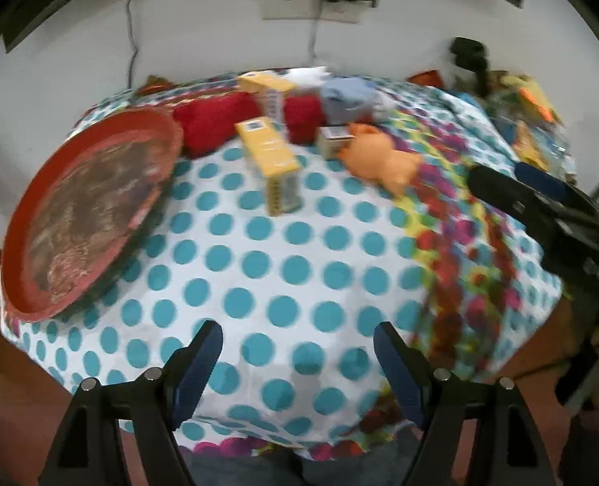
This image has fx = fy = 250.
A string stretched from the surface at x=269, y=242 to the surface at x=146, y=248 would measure 4.6 in.
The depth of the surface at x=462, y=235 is 8.5 in.
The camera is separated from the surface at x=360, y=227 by 8.5 in.
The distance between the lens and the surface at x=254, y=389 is 5.7 in.
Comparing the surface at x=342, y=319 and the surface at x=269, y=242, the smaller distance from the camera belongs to the surface at x=342, y=319.
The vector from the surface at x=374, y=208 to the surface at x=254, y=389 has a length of 7.4 in.
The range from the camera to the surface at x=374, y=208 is 9.0 in.
